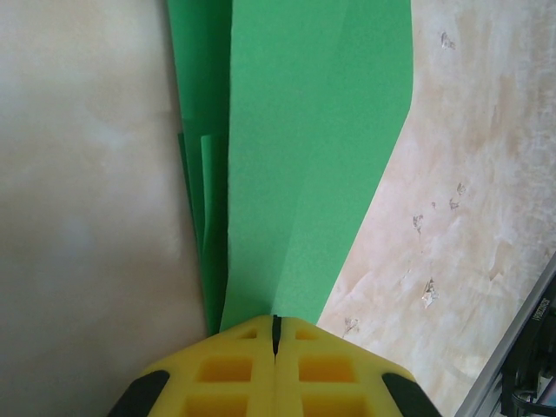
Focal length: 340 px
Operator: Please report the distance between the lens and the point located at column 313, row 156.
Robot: 94 mm.
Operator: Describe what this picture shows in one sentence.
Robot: A yellow gripper is positioned at a folded piece of green paper or card lying on a pale, mottled surface.
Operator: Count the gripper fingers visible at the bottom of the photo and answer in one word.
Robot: Two
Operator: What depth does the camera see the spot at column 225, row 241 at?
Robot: 80 mm, roughly.
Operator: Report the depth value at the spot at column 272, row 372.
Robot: I'd estimate 64 mm.
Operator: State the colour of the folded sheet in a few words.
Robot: Bright green
